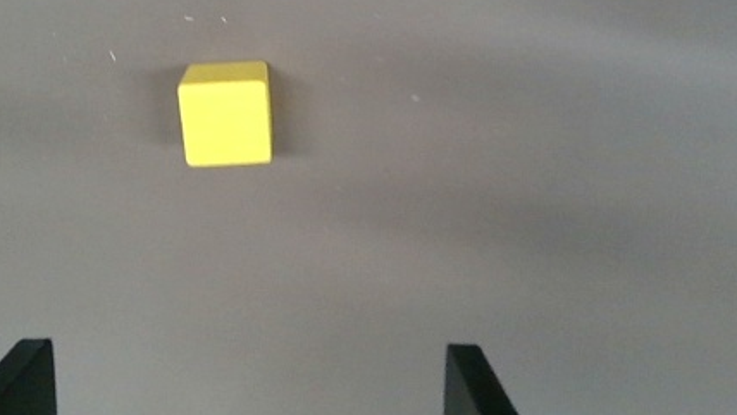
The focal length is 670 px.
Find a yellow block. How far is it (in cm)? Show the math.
Pixel: (221, 97)
Edge pixels: (181, 116), (269, 111)
Span in pixels = sqrt((269 - 181)^2 + (116 - 111)^2) = 88 px
Physical span ≈ 4.9 cm
Distance from the camera = focal length * physical span / span in pixels = 670 * 4.9 / 88 = 37.3 cm
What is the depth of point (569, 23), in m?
0.410
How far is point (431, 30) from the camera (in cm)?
41.1
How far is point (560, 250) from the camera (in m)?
0.463
